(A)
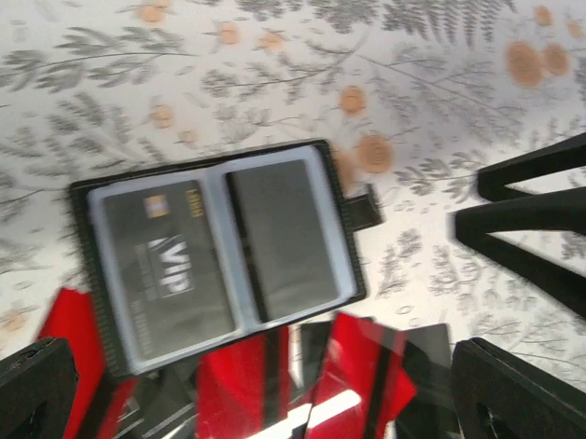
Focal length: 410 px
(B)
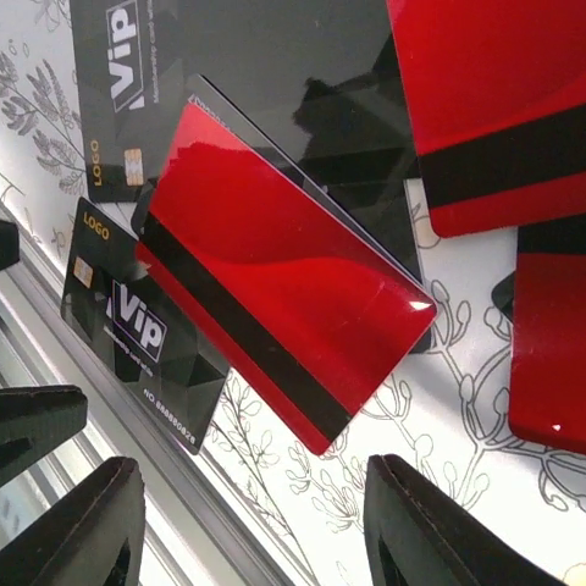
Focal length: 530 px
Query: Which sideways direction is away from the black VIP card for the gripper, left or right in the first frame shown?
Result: right
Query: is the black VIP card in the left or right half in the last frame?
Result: left
